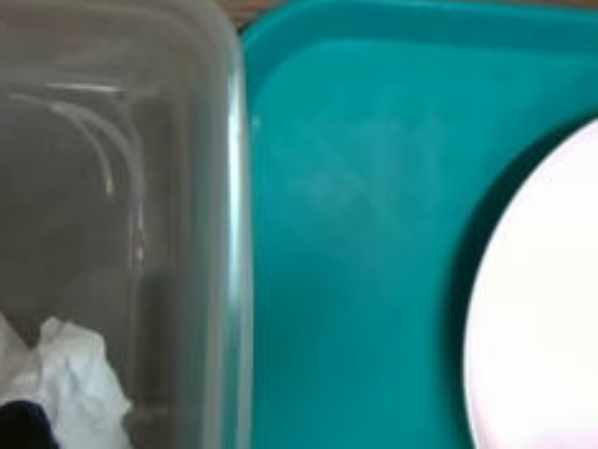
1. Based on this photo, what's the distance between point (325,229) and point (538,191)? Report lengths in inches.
Roughly 3.1 in in a straight line.
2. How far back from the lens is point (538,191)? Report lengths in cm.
Depth: 29.0 cm.
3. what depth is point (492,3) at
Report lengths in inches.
It's 11.0 in away.
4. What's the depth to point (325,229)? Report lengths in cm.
Somewhere near 28.9 cm.
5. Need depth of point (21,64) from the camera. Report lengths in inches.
That's 10.8 in.
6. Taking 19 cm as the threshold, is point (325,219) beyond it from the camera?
yes
